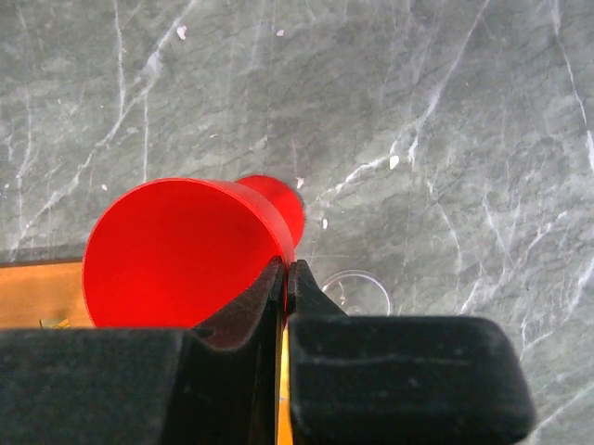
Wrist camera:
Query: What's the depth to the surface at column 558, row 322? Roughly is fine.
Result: About 32 cm.
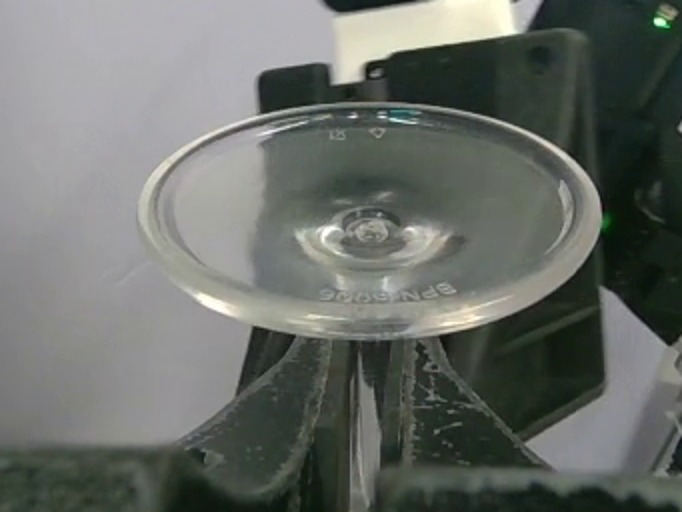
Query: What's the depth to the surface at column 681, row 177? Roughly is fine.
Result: About 30 cm.
